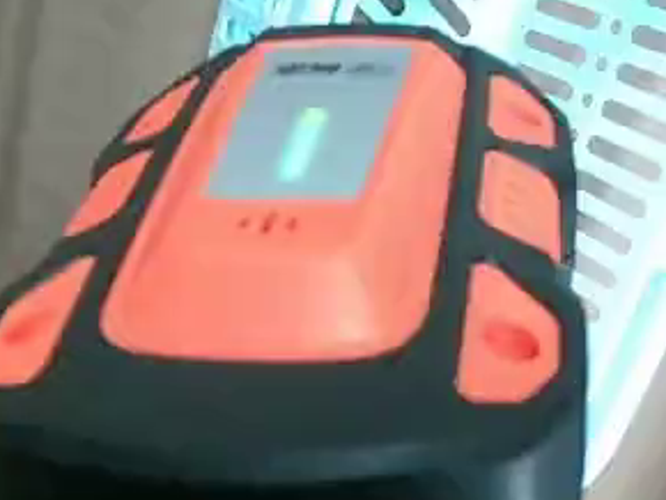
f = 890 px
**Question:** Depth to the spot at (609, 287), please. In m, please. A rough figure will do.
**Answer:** 0.44

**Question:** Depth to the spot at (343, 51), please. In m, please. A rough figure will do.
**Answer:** 0.12

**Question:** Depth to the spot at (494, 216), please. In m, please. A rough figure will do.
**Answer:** 0.10

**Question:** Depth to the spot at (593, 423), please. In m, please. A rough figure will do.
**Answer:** 0.43

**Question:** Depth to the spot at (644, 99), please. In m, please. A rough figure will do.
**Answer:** 0.44

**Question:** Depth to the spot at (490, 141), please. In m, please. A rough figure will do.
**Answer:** 0.11

